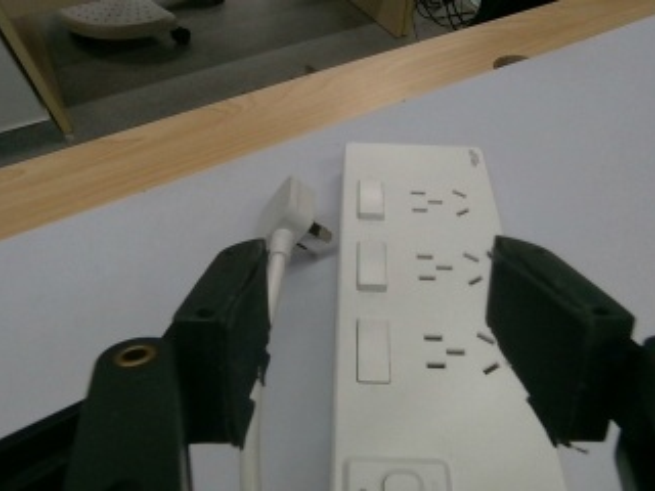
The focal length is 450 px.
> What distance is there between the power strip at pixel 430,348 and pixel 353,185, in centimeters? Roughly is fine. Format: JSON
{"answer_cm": 10}
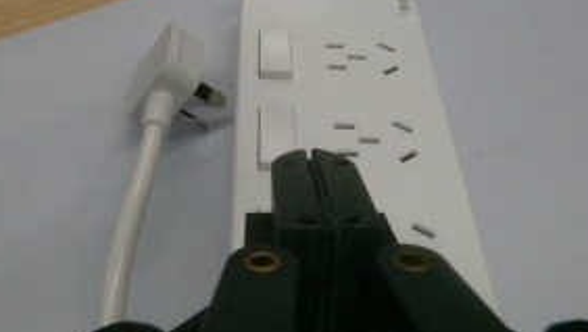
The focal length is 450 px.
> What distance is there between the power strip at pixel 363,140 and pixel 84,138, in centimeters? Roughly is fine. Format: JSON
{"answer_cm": 12}
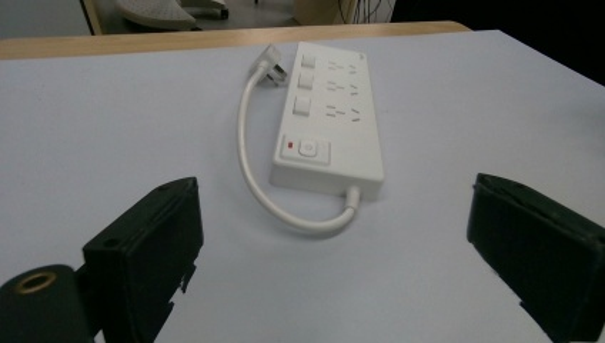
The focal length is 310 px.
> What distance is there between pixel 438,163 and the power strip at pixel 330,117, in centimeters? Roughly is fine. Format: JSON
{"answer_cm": 11}
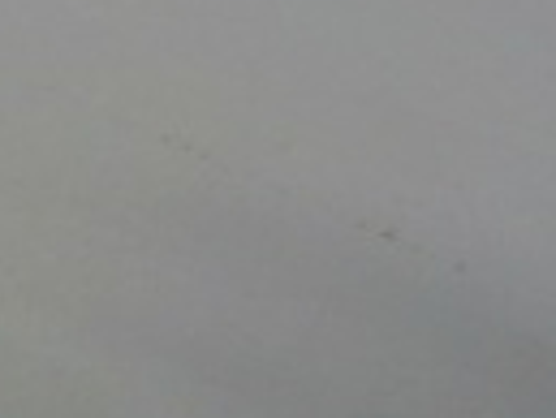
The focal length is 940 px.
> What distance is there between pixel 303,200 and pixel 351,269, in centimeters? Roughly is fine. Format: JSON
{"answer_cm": 2}
